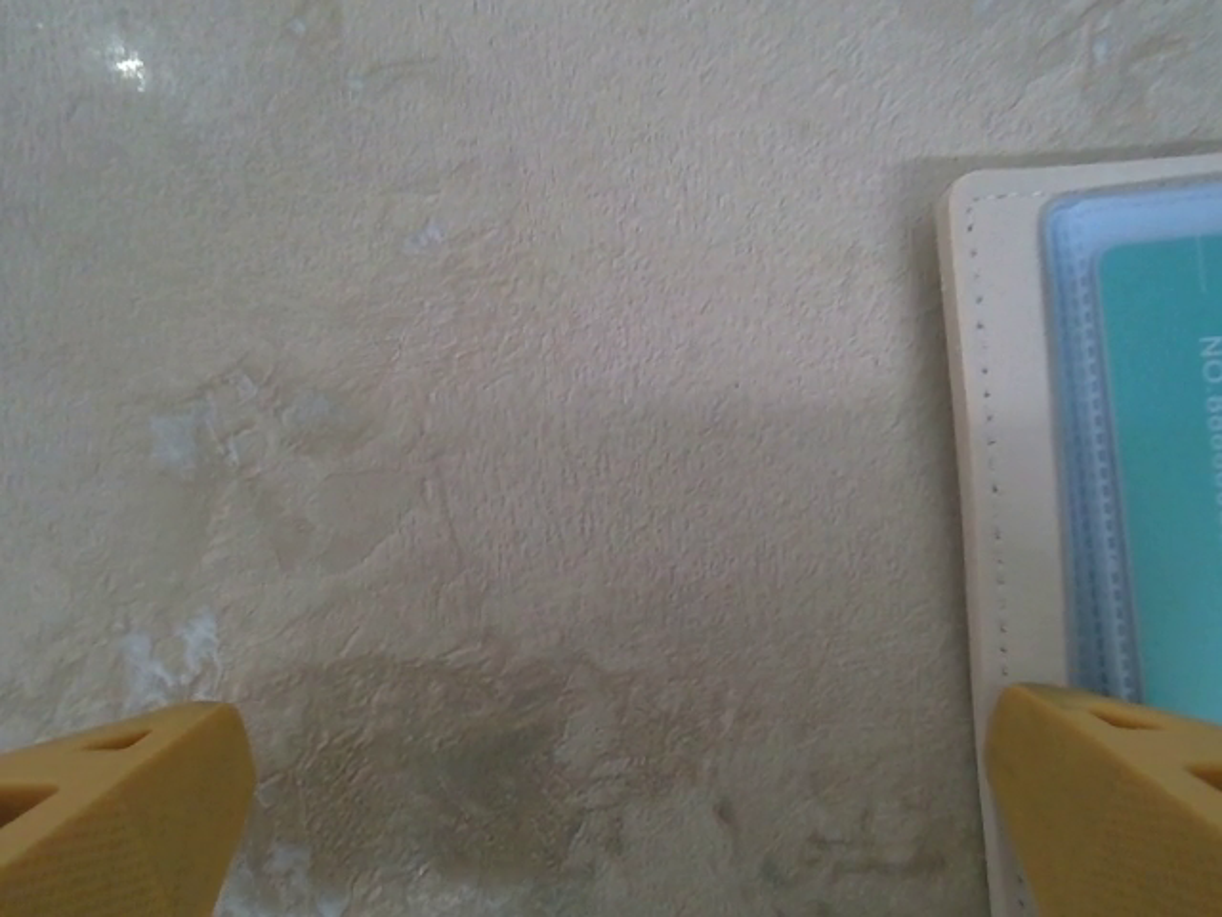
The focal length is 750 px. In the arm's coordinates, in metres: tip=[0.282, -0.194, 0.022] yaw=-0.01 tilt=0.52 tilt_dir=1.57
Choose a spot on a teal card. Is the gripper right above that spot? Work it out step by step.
Teal card: pixel (1159, 287)
Where the gripper would land: (609, 711)
Offset right in the picture ~ 0.069 m
Offset up in the picture ~ 0.055 m
Picture right, in the arm's axes = (cos(yaw), sin(yaw)) = (cos(-0.01), sin(-0.01)) = (1.000, -0.010)
Picture up, in the arm's axes = (-sin(yaw), cos(yaw)) = (0.010, 1.000)
Move = offset right * picture right + offset up * picture up = 0.069 * (1.000, -0.010) + 0.055 * (0.010, 1.000) = (0.070, 0.054) m
Goal = tip + move = (0.282, -0.194) + (0.070, 0.054) = (0.352, -0.140) m
Distance to move = sqrt(0.070**2 + 0.054**2) = 0.088 m
Lined up (within 0.02 m)? 0.088 >= 0.02, so no
